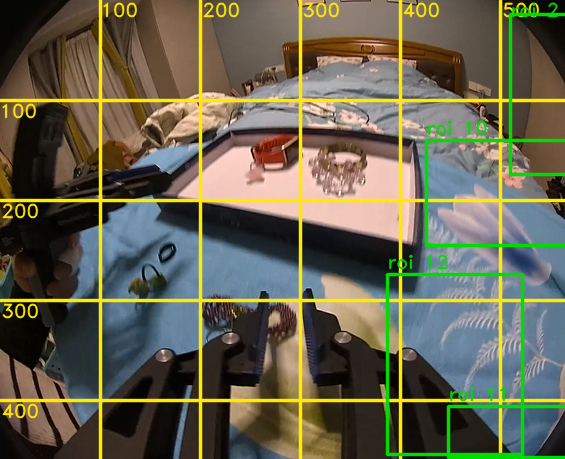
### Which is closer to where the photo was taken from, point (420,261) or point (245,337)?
point (245,337)

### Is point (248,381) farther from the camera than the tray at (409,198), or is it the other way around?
tray at (409,198)

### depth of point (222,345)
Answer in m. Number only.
0.072

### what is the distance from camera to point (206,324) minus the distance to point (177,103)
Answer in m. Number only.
-0.641

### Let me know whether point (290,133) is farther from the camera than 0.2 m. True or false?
True

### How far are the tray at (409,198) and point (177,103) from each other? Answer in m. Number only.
1.076

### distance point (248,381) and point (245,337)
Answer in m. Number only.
0.020

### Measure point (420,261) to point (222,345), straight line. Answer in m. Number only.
0.150

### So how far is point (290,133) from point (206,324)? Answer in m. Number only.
0.279

